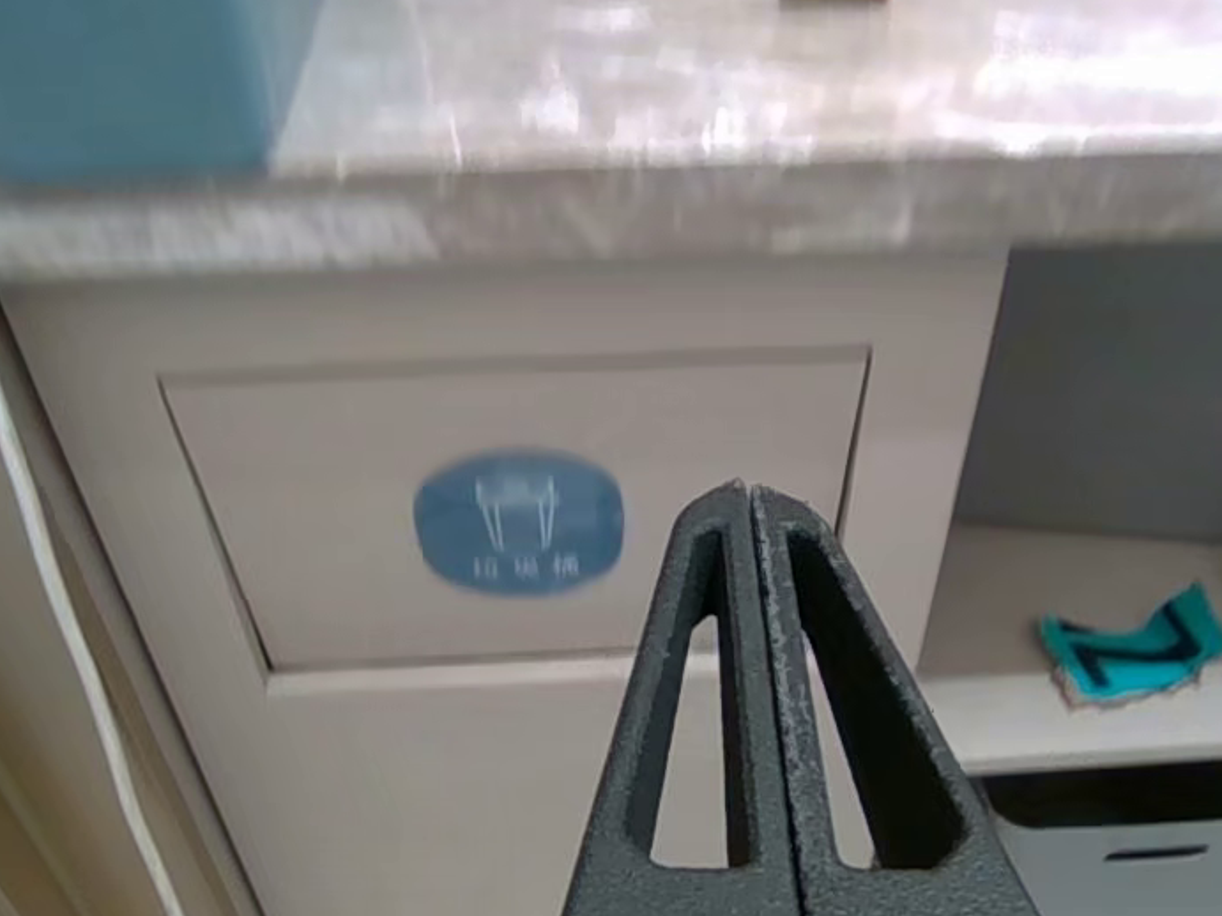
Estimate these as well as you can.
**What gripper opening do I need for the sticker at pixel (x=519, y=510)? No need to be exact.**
10 centimeters.

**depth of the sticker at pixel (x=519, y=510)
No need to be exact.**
55 centimeters.

